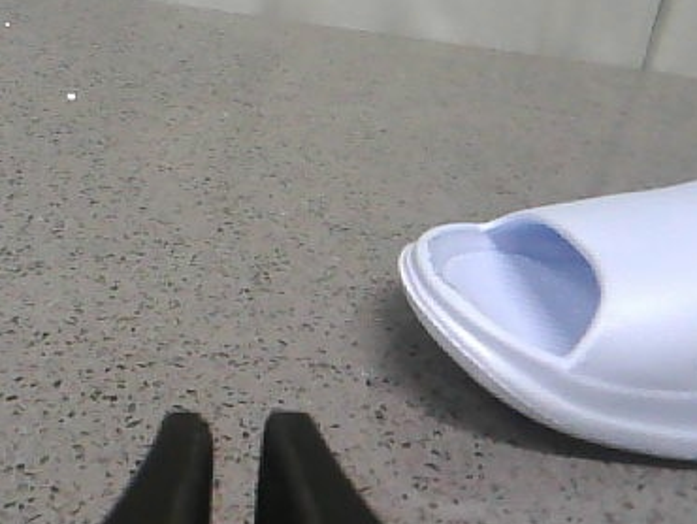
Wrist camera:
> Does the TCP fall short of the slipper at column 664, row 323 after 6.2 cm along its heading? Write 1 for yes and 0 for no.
1
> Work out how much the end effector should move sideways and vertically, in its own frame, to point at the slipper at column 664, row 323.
right 114 mm, down 42 mm
